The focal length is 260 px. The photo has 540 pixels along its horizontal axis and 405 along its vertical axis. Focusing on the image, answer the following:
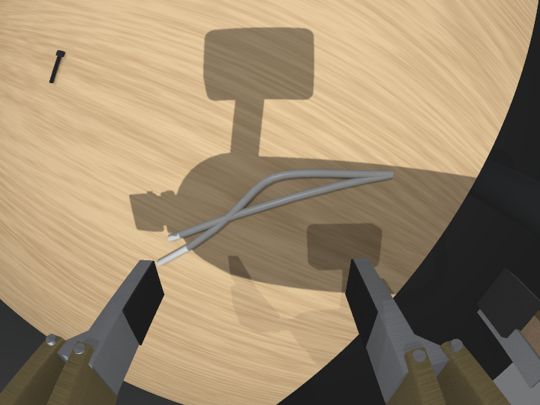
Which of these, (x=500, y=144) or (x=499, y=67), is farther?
(x=500, y=144)

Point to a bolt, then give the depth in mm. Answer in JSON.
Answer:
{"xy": [59, 55], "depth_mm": 151}

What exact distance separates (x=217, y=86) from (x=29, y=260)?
1.135ft

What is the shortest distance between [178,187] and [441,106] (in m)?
0.23

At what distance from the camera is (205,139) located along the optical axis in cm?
19.0

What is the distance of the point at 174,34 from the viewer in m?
0.16

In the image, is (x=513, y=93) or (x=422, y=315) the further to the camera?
(x=422, y=315)

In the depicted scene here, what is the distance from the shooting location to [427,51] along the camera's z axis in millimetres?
158

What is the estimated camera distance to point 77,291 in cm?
25.7

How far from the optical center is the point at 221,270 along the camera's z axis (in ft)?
0.77

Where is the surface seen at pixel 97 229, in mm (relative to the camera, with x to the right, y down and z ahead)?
(-175, 28, 221)

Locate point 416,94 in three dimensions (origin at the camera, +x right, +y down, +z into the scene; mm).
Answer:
(118, -86, 173)

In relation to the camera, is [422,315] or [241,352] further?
[422,315]

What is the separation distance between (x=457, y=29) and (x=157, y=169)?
11.33 inches

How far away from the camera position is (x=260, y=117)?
0.18m

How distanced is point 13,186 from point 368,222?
1.304 feet

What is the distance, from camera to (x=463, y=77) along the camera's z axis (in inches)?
6.43

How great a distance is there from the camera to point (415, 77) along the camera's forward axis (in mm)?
168
